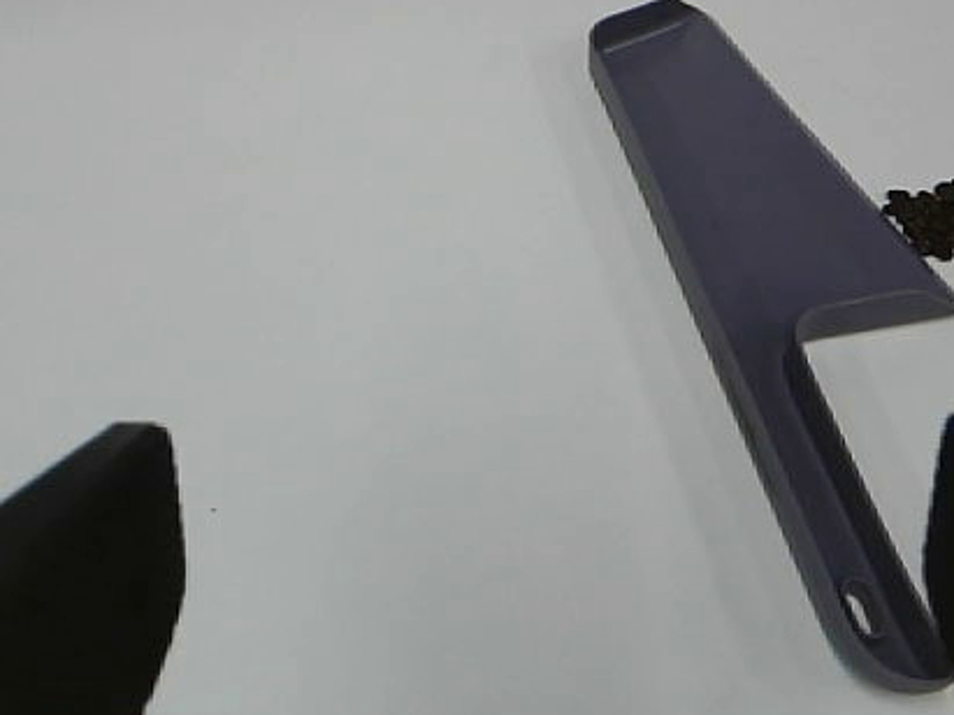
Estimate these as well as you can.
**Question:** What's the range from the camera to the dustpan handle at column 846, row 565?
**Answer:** 38.0 cm.

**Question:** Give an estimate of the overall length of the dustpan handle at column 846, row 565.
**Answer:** 11.5 cm.

